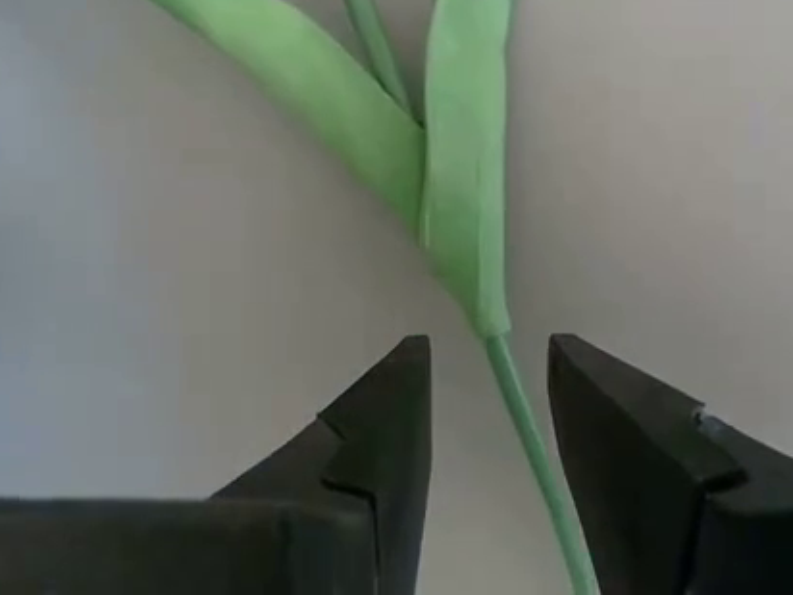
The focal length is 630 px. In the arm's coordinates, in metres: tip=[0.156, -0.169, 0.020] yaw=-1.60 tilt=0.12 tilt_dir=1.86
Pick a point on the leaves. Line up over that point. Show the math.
Leaves: pixel (462, 133)
Where the gripper would land: (489, 338)
Error right in the image ≈ -0.006 m
Error up in the image ≈ 0.038 m
Image right, in the arm's axes = (cos(yaw), sin(yaw)) = (cos(-1.60), sin(-1.60)) = (-0.029, -1.000)
Image up, in the arm's axes = (-sin(yaw), cos(yaw)) = (1.000, -0.029)
Move = error right · image right + error up · image up = -0.006 · (-0.029, -1.000) + 0.038 · (1.000, -0.029) = (0.038, 0.005) m
New position = tip + move = (0.156, -0.169) + (0.038, 0.005) = (0.194, -0.164) m
Length of the move = √(0.038² + 0.005²) = 0.038 m
Lined up before moving (within 0.02 m)? 0.038 ≥ 0.02, so no
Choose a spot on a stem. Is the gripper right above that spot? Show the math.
Stem: pixel (512, 407)
Where the gripper would land: (489, 338)
Error right in the image ≈ 0.005 m
Error up in the image ≈ -0.019 m
Image right, in the arm's axes = (cos(yaw), sin(yaw)) = (cos(-1.60), sin(-1.60)) = (-0.029, -1.000)
Image up, in the arm's axes = (-sin(yaw), cos(yaw)) = (1.000, -0.029)
Move = error right · image right + error up · image up = 0.005 · (-0.029, -1.000) + (-0.019) · (1.000, -0.029) = (-0.019, -0.004) m
New position = tip + move = (0.156, -0.169) + (-0.019, -0.004) = (0.137, -0.173) m
Length of the move = √((-0.019)² + (-0.004)²) = 0.019 m
Lined up (within 0.02 m)? 0.019 < 0.02, so yes
